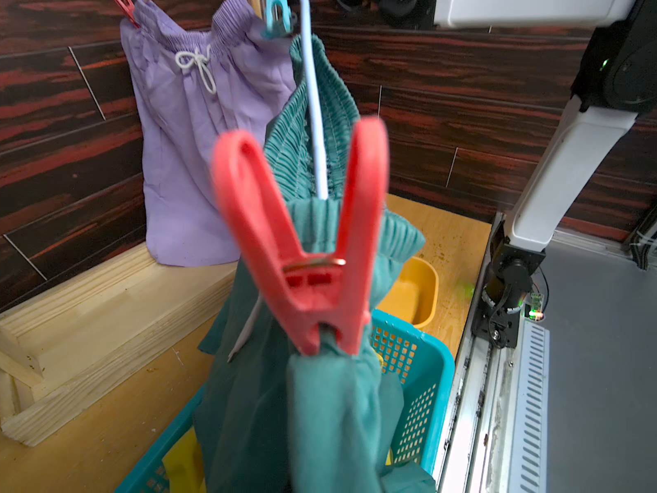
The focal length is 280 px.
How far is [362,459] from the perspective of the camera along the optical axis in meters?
0.063

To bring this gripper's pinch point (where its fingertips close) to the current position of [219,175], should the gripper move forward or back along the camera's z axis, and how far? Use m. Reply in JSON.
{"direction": "back", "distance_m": 0.045}

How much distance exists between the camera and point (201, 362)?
18.03 inches

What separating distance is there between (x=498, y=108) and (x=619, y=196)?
0.314 m

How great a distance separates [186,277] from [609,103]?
2.242 feet

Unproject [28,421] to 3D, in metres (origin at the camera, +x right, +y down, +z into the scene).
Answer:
(-0.383, 0.208, 0.346)

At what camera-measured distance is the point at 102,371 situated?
1.297ft

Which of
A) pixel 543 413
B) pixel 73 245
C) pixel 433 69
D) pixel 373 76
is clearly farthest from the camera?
pixel 373 76

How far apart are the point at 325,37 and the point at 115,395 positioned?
33.60 inches

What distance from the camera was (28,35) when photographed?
1.372ft

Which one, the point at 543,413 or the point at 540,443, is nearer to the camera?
the point at 540,443

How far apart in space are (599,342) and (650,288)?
223mm

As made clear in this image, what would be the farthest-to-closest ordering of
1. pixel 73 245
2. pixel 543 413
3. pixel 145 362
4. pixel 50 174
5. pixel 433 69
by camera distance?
1. pixel 433 69
2. pixel 73 245
3. pixel 50 174
4. pixel 145 362
5. pixel 543 413

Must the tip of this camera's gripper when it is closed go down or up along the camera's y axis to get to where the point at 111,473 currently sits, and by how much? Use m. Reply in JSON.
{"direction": "down", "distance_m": 0.223}

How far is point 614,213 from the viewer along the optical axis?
0.623 m

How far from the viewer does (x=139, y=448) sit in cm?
37.0

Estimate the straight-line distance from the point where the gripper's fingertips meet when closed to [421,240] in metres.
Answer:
0.065

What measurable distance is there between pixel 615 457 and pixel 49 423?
29.78 inches

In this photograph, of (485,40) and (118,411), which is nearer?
(118,411)

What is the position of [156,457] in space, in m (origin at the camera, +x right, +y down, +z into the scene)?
(-0.170, 0.195, 0.269)

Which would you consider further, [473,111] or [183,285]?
[473,111]

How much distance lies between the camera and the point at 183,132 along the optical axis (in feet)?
1.648

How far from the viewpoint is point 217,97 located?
0.416 m

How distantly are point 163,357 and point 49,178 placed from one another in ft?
1.197

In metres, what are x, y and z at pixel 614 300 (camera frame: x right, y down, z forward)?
(0.563, 0.100, 0.547)

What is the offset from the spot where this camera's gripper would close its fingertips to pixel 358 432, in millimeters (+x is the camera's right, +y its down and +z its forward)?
(8, -11, -30)

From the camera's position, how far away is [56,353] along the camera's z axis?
0.459 metres
